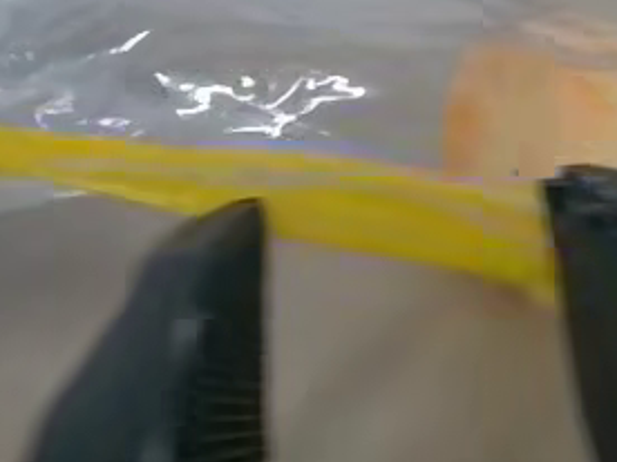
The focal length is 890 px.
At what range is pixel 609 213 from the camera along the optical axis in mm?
79

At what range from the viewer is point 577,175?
0.305 ft

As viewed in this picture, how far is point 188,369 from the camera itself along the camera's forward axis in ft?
0.22

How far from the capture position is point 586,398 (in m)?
0.09

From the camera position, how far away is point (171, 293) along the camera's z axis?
7.6cm

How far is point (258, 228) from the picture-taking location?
0.316ft

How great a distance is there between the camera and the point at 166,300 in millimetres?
76
